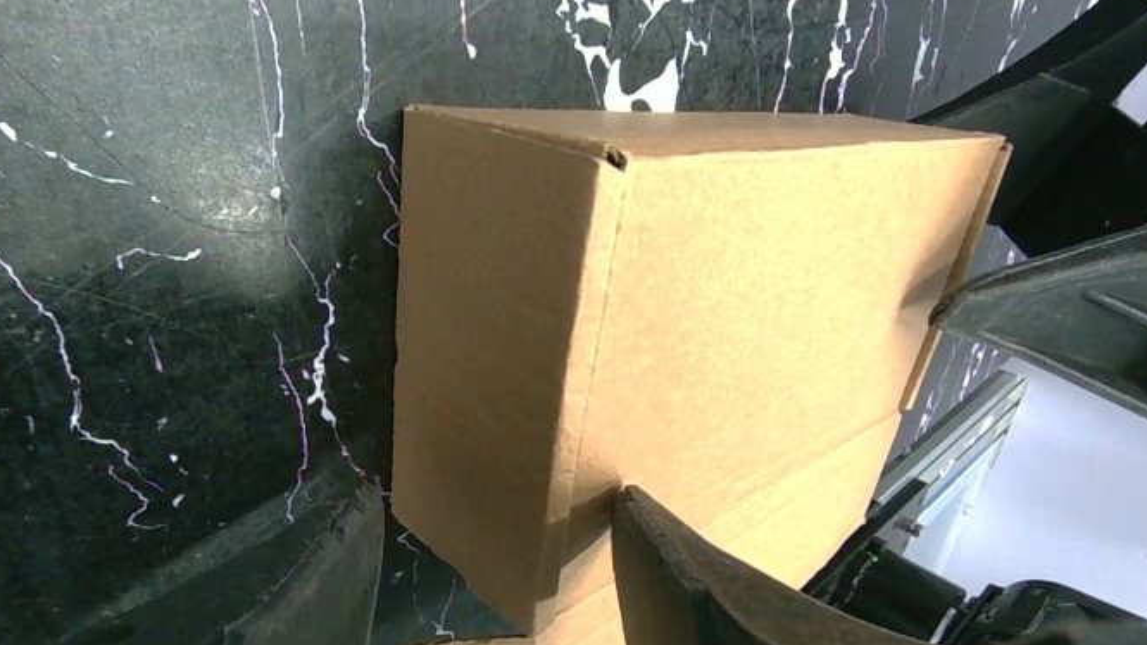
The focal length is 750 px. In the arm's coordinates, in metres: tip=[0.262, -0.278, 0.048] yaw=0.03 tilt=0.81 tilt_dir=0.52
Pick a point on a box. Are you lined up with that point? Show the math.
Box: pixel (673, 278)
Spot straight below the gripper: (493, 495)
Error right in the picture ≈ 0.026 m
Error up in the picture ≈ 0.044 m
Picture right, in the arm's axes = (cos(yaw), sin(yaw)) = (cos(0.03), sin(0.03)) = (1.000, 0.030)
Picture up, in the arm's axes = (-sin(yaw), cos(yaw)) = (-0.030, 1.000)
Move = error right · picture right + error up · picture up = 0.026 · (1.000, 0.030) + 0.044 · (-0.030, 1.000) = (0.025, 0.045) m
Goal = tip + move = (0.262, -0.278) + (0.025, 0.045) = (0.287, -0.233) m
Distance to move = √(0.025² + 0.045²) = 0.051 m
Lined up (within 0.02 m)? 0.051 ≥ 0.02, so no
